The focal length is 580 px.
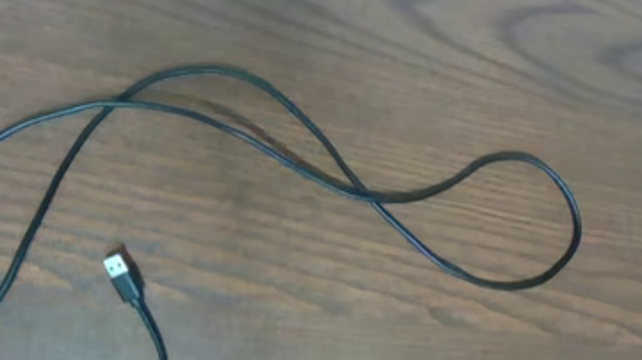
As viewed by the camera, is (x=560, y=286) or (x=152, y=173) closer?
(x=152, y=173)

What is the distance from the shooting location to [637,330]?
456mm

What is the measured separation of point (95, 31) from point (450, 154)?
10.50 inches

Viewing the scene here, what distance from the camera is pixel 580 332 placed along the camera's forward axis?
0.442 metres

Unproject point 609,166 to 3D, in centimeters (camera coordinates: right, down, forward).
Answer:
(24.4, -1.1, 48.6)

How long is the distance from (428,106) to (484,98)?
1.97 inches

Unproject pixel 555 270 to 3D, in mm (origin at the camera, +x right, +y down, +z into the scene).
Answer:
(186, 71, 449)

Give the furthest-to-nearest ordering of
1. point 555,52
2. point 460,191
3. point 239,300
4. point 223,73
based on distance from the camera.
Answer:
point 555,52 → point 460,191 → point 223,73 → point 239,300

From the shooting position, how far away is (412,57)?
460 millimetres

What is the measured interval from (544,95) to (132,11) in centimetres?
32.6

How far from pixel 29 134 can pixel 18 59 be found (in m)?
0.050

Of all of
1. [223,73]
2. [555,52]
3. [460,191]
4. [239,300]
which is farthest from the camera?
[555,52]

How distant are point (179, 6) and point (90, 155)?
12.3 cm

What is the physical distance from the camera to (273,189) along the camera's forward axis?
40.6 cm

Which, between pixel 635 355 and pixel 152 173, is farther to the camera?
pixel 635 355

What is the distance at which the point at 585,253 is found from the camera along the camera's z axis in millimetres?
459

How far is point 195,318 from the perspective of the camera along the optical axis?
1.220 feet

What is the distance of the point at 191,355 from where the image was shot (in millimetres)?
366

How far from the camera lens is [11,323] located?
34.5 centimetres

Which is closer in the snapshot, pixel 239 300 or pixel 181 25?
pixel 239 300

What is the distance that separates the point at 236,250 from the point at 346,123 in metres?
0.124

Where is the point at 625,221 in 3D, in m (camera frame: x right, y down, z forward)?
(0.256, 0.035, 0.477)

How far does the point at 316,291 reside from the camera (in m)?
0.396
